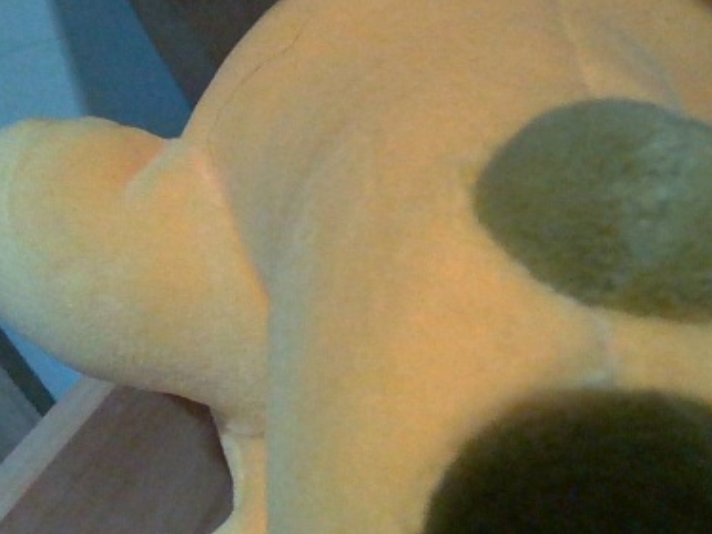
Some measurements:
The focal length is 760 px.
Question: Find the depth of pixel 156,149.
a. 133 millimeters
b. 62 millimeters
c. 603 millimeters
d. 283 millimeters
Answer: a.

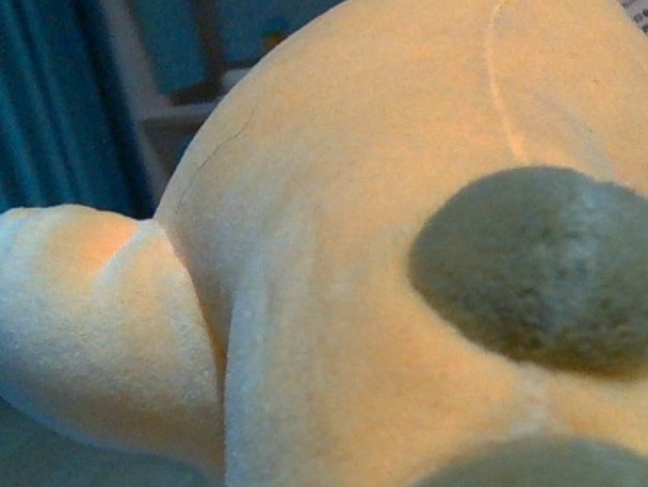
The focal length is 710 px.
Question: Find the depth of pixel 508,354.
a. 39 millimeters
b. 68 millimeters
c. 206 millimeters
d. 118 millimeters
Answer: b.

